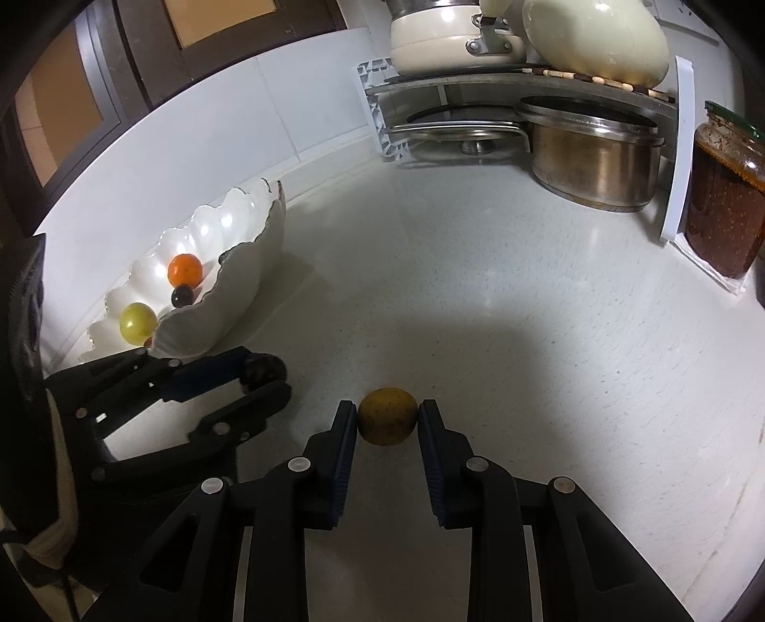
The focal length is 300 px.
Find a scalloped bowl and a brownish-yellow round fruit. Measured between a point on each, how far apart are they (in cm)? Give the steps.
Scalloped bowl: at (248, 225), depth ~ 30.7 cm
Brownish-yellow round fruit: at (386, 417), depth ~ 11.7 cm
Difference in the image plane ~ 22.8 cm
Depth difference = 30.7 - 11.7 = 19.0 cm
Total distance = sqrt(difference in the image plane**2 + depth difference**2) = sqrt(22.8**2 + 19.0**2) = 29.7 cm
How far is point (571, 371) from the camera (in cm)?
13.4
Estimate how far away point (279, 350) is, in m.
0.200
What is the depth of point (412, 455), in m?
0.131
